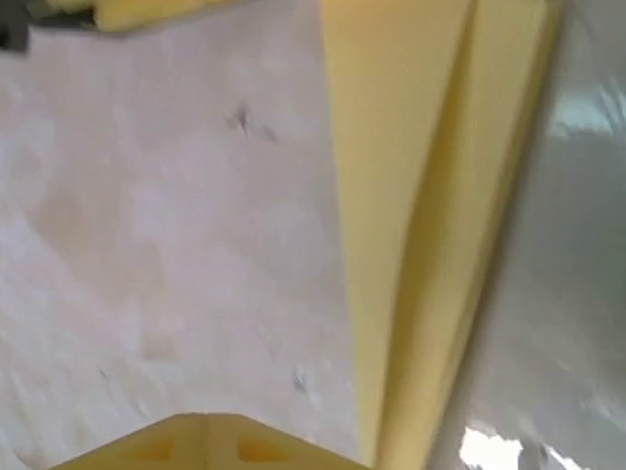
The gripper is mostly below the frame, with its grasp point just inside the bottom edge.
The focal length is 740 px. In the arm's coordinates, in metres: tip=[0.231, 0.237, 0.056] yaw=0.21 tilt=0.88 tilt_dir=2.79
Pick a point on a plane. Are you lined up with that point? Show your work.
Plane: at (429, 204)
Spot straight below the gripper: (414, 369)
Offset right in the image: about 0.003 m
Offset up in the image: about 0.029 m
Image right, in the arm's axes = (cos(yaw), sin(yaw)) = (cos(0.21), sin(0.21)) = (0.978, 0.208)
Image up, in the arm's axes = (-sin(yaw), cos(yaw)) = (-0.208, 0.978)
Move = offset right * image right + offset up * image up = 0.003 * (0.978, 0.208) + 0.029 * (-0.208, 0.978) = (-0.003, 0.029) m
Target = tip + move = (0.231, 0.237) + (-0.003, 0.029) = (0.228, 0.266) m
Distance to move = sqrt((-0.003)^2 + 0.029^2) = 0.029 m
Lined up (within 0.02 m)? 0.029 >= 0.02, so no
